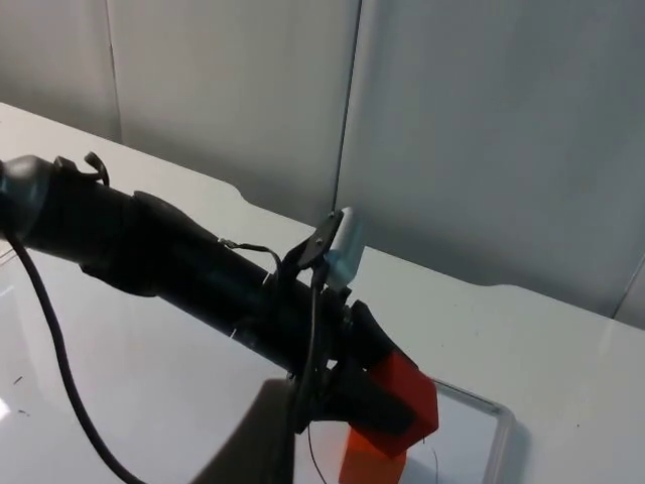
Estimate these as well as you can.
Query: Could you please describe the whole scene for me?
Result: A black robot arm reaches in from the left over a white surface, with its gripper at a red block. An orange block is just below it, by a shallow tray with a pale interior. Plain grey panels stand in the background.
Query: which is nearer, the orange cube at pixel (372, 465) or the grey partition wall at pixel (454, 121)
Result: The orange cube is closest.
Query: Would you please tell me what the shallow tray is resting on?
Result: The white surface.
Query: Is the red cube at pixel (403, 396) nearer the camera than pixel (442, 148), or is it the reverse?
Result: Going with the red cube at pixel (403, 396).
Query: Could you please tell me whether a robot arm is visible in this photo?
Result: Yes, there is one.
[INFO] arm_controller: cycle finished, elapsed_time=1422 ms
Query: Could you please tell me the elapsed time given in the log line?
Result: 1422 ms
